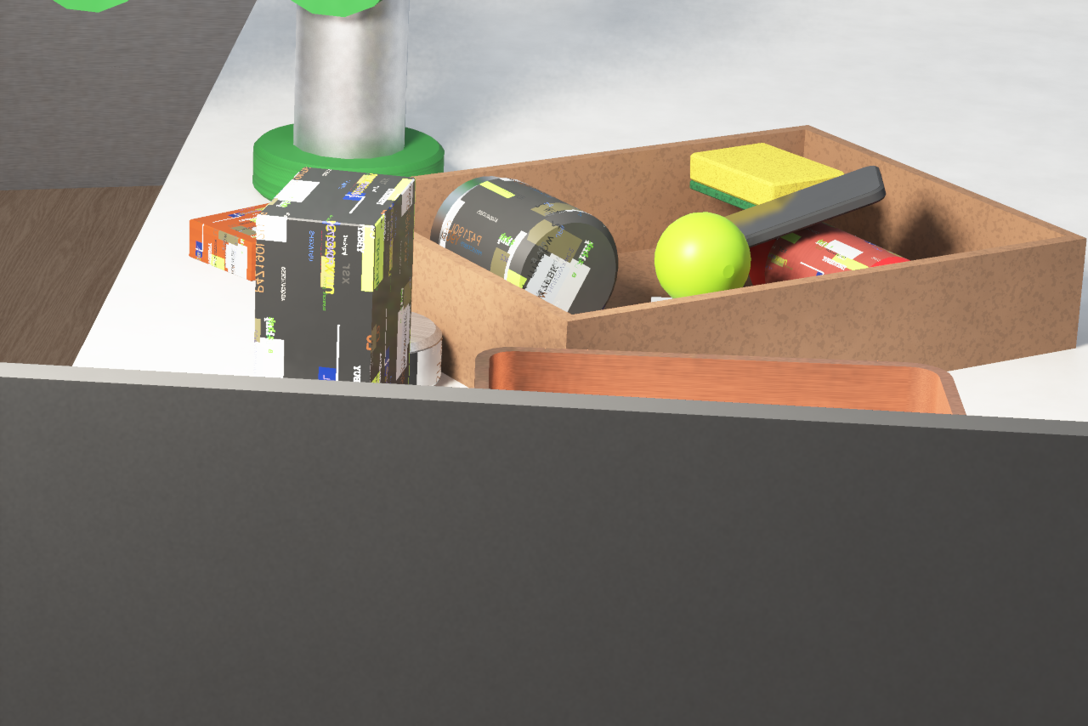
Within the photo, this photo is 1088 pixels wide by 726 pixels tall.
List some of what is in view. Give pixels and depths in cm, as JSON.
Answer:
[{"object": "sponge", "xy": [754, 173], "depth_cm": 234.2}]

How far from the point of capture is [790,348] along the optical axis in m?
2.14

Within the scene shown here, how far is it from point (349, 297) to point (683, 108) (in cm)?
99.4

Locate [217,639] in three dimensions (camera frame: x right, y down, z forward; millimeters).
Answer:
(-156, 132, 1665)

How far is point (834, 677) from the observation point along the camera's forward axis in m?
1.66

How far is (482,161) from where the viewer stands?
263.0 centimetres

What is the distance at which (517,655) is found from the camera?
1.66m

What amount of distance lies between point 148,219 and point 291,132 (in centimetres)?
15.5

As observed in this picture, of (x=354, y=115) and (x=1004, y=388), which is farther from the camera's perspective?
(x=354, y=115)

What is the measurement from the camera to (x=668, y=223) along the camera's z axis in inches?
95.71

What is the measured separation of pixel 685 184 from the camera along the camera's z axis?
242.9 centimetres

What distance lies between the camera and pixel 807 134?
247.2 cm

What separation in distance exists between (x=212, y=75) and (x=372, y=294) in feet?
12.82

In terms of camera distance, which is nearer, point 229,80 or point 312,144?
point 312,144

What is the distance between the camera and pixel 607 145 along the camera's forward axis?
8.824 feet

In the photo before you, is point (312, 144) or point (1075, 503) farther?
point (312, 144)

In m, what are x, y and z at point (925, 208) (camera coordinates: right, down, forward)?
(0.259, -0.105, 2.370)

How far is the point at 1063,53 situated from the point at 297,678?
1543 mm
